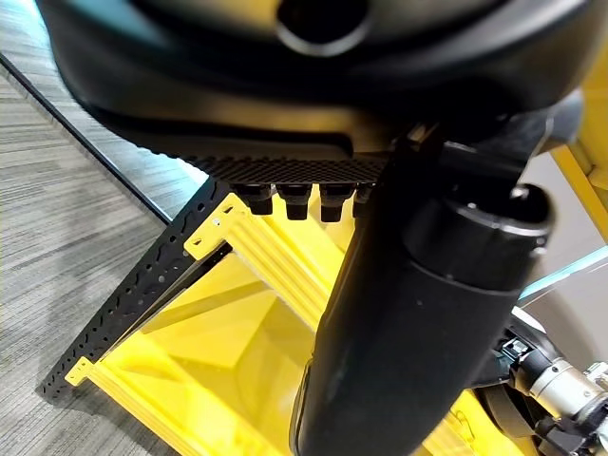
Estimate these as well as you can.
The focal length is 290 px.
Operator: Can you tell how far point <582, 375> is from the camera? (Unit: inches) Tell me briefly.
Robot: I'd say 10.9 inches.
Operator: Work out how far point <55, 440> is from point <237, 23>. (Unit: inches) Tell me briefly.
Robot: About 29.9 inches.
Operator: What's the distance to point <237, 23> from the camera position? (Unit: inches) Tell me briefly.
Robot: 1.6 inches from the camera.
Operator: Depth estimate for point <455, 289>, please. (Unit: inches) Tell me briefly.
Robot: Approximately 2.4 inches.
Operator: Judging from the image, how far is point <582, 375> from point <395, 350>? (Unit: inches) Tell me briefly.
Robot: Approximately 13.1 inches.
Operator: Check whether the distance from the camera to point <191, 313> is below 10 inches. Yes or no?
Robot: no
